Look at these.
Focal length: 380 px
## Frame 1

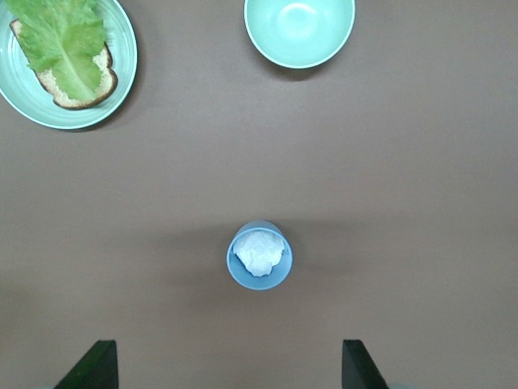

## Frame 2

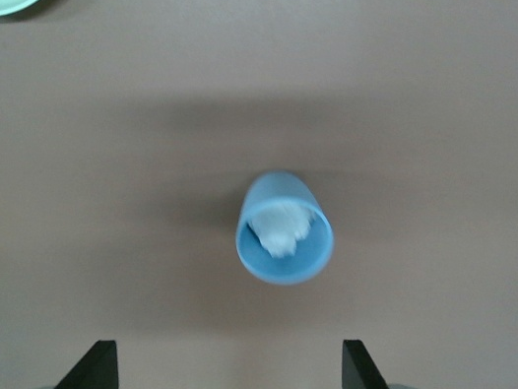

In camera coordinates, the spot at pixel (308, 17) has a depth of 344 mm.
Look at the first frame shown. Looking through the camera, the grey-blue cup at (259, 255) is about 511 mm away.
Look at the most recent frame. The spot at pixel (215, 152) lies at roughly 390 mm from the camera.
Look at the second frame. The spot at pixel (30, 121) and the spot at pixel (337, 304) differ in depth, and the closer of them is the spot at pixel (30, 121).
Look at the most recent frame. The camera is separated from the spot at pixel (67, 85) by 362 mm.
